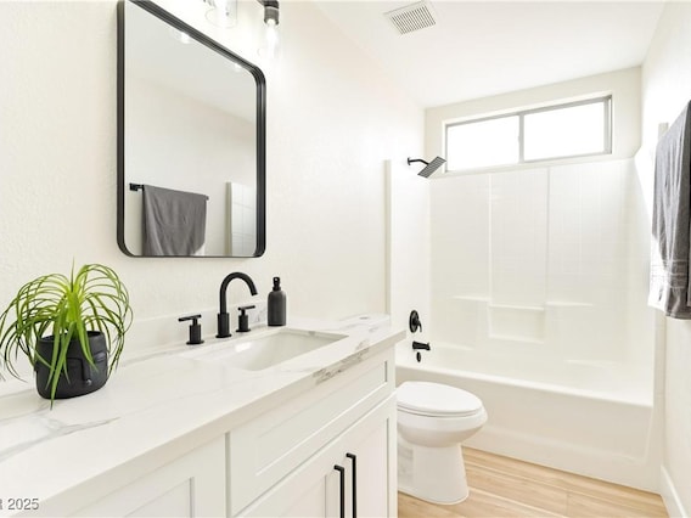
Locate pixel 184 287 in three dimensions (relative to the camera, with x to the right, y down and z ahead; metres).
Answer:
(-0.55, 0.10, 1.36)

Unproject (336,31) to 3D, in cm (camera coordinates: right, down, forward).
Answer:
(-5, -127, 217)

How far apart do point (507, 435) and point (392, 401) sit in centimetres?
131

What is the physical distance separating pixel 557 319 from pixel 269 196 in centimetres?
232

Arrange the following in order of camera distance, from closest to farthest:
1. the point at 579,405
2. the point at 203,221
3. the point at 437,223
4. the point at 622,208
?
the point at 203,221 → the point at 579,405 → the point at 622,208 → the point at 437,223

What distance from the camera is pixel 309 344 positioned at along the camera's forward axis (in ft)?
4.71

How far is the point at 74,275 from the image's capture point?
3.51 ft

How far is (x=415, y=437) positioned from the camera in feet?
6.35

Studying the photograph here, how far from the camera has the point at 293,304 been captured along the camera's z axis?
1.84 m

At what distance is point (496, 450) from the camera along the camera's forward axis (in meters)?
2.34

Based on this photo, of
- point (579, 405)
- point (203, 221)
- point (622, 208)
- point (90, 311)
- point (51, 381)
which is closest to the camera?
point (51, 381)

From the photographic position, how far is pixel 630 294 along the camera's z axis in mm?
2591

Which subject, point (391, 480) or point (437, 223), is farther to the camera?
point (437, 223)

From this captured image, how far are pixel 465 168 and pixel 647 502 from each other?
8.27 feet

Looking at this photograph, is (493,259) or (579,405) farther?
(493,259)

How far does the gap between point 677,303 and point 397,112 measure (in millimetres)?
2151

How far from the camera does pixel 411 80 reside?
282 centimetres

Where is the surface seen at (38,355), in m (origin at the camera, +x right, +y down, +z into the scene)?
(-0.59, 0.19, 0.77)

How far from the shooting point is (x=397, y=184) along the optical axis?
108 inches

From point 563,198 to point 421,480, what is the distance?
2168 millimetres

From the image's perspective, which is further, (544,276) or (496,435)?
(544,276)

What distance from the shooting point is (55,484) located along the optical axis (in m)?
0.51

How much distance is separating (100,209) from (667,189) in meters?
1.99
